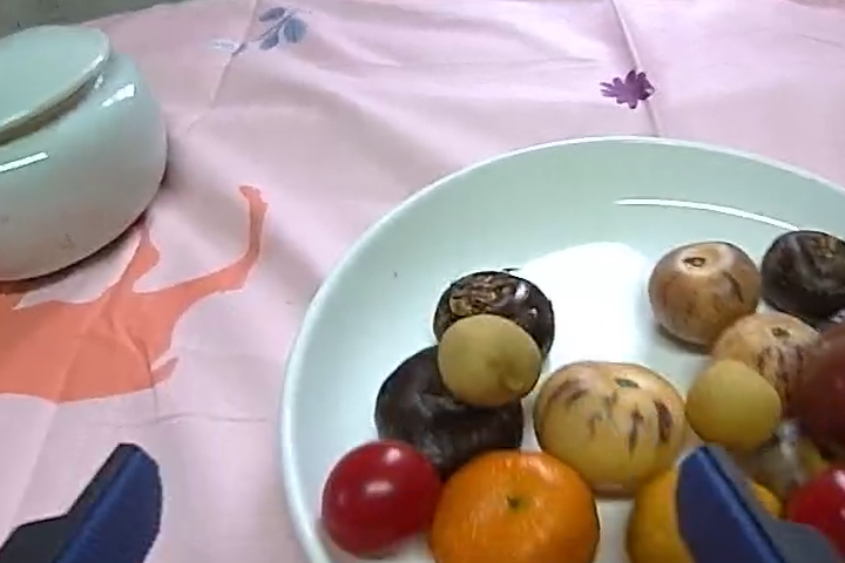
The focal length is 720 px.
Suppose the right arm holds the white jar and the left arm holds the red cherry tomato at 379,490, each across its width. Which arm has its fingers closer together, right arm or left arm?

left arm

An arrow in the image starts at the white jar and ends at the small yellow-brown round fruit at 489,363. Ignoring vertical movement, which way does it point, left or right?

right

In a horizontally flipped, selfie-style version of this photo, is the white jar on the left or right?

right

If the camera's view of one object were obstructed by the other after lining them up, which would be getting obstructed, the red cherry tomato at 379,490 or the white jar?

the white jar

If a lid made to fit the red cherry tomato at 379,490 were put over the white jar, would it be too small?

yes

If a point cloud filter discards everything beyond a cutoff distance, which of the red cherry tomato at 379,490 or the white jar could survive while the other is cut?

the red cherry tomato

